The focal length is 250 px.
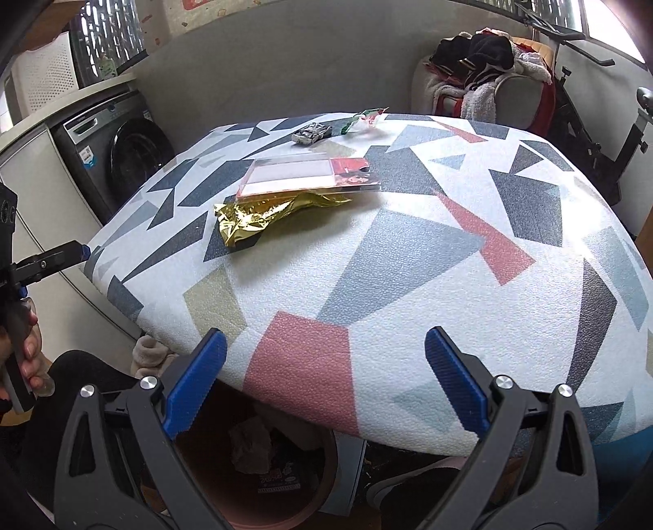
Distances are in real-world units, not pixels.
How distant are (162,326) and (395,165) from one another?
0.329 meters

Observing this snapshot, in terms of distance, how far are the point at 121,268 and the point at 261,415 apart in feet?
1.054

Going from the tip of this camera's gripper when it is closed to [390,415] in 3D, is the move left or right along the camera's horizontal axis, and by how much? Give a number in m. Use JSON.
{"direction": "right", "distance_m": 0.036}

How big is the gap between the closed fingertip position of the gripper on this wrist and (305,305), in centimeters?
5.7

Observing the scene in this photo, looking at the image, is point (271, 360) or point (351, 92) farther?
point (351, 92)

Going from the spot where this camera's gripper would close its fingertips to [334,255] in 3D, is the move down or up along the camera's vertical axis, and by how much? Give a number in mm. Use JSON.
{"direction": "up", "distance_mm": 41}

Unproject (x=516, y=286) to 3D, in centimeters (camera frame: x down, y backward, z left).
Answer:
(2.0, -15.5, -14.8)

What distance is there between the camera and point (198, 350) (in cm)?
9.1

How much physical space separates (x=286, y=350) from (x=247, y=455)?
1.154 feet

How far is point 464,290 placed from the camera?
165 millimetres

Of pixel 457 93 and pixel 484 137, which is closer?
pixel 484 137

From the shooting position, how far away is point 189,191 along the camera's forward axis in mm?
379

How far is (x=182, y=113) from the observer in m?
0.952

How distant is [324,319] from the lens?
0.174 m

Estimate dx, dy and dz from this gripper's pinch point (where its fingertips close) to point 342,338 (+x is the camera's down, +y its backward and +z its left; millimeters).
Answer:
(15, -32, -9)

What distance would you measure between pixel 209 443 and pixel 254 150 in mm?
556

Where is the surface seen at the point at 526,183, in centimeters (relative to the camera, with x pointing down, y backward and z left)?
(-10.3, -24.3, -26.5)

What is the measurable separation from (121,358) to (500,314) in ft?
3.327

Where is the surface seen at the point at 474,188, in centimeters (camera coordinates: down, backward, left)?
(-8.5, -24.7, -17.2)

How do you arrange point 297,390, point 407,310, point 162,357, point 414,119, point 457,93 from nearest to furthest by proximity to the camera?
point 297,390 < point 407,310 < point 414,119 < point 162,357 < point 457,93

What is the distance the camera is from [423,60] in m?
0.855

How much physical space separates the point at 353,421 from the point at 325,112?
1.298m

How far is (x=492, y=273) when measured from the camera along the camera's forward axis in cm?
16.9

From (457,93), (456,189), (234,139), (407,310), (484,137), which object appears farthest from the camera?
(457,93)

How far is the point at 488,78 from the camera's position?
1.951ft

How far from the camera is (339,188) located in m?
0.247

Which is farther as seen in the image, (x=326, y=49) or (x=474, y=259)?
(x=326, y=49)
